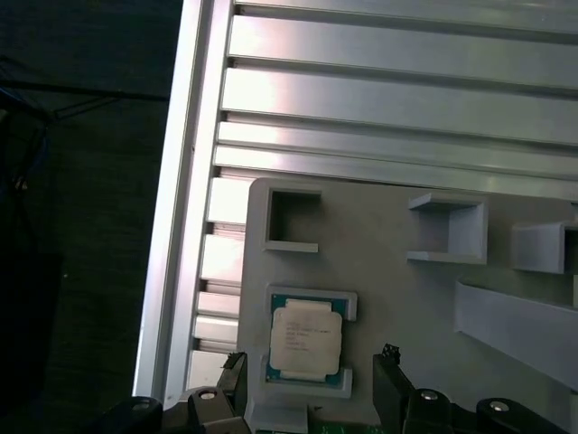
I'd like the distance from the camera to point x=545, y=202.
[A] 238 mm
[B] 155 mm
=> A
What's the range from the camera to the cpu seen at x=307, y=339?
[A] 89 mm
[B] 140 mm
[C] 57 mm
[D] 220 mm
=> D
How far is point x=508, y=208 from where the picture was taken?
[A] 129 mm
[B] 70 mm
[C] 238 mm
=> C
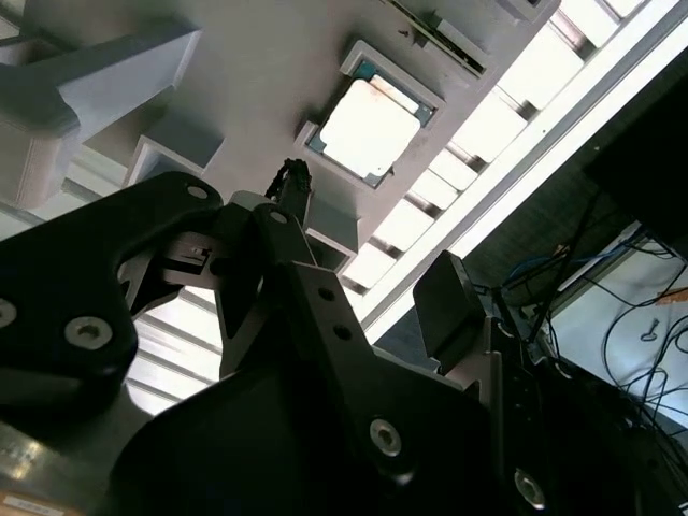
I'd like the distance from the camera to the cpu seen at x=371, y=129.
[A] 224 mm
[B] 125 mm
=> A
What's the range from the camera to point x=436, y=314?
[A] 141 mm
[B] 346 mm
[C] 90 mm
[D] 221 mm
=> A
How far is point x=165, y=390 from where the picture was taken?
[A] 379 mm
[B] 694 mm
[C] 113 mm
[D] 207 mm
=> A
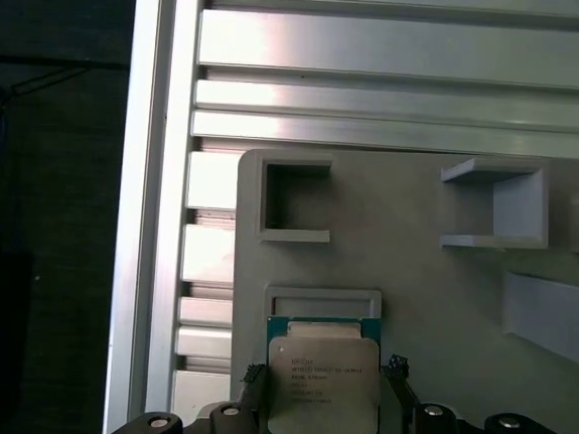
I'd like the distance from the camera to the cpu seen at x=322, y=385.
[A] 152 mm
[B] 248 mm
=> A
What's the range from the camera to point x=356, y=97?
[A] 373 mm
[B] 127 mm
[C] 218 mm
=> C
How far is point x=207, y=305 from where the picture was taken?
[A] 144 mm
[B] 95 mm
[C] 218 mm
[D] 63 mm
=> C
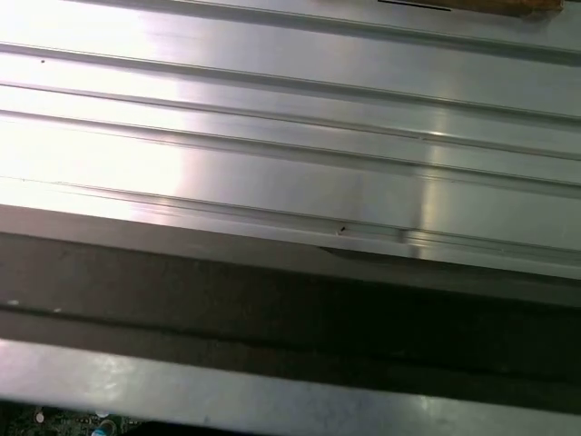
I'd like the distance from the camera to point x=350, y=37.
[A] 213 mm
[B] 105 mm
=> A
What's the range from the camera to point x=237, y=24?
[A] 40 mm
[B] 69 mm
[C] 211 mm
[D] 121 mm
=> C
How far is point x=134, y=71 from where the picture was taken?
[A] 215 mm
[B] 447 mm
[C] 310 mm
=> A
